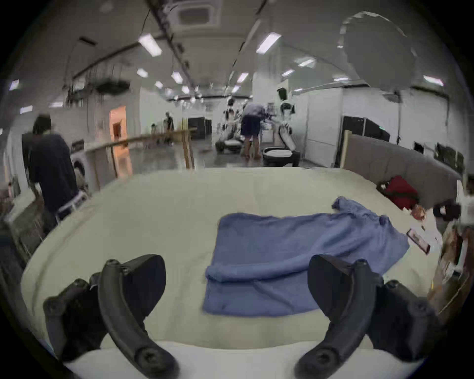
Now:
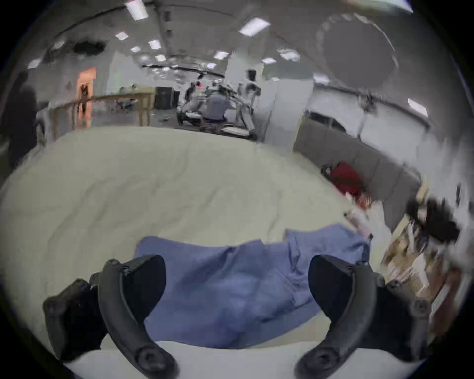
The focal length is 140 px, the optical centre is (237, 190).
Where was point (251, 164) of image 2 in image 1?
[319, 202]
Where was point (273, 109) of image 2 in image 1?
[308, 124]
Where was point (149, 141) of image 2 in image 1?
[213, 191]
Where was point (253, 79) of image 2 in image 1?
[285, 98]
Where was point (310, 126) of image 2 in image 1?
[356, 141]
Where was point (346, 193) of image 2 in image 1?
[404, 208]
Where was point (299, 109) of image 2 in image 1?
[335, 119]
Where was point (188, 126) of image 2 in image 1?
[228, 155]
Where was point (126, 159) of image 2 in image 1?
[203, 220]
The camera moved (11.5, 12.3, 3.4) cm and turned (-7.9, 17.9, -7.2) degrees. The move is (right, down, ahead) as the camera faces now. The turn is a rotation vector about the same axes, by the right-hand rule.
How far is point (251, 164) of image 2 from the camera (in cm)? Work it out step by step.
In image 1: (319, 202)
Lens distortion: too large to triangulate
Depth by eye ≈ 64.2 cm
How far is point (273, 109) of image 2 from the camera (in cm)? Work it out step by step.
In image 1: (308, 124)
Lens distortion: too large to triangulate
Depth by eye ≈ 305.5 cm
